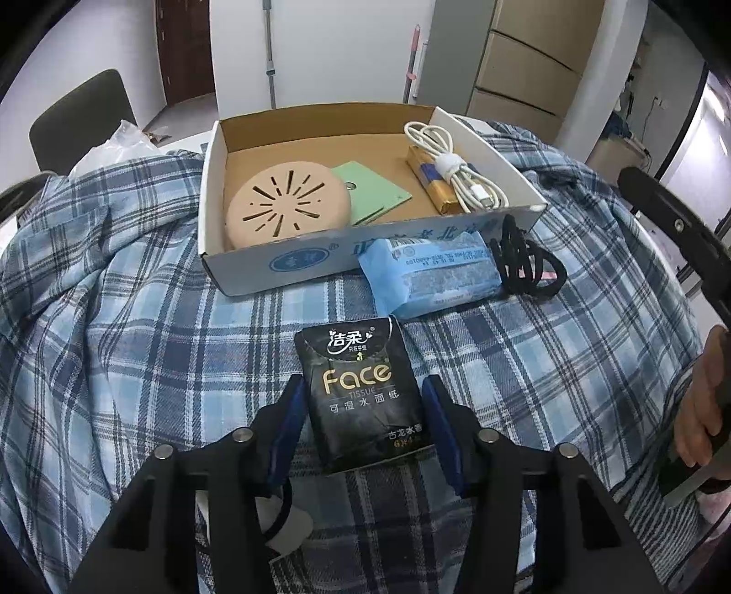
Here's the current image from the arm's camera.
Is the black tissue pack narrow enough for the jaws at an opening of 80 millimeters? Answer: yes
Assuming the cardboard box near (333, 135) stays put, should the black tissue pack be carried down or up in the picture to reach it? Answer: up
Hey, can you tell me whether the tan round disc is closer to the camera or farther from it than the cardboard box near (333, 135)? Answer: closer
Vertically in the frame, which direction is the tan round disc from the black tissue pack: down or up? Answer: up
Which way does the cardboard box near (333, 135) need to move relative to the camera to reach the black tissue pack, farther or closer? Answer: closer
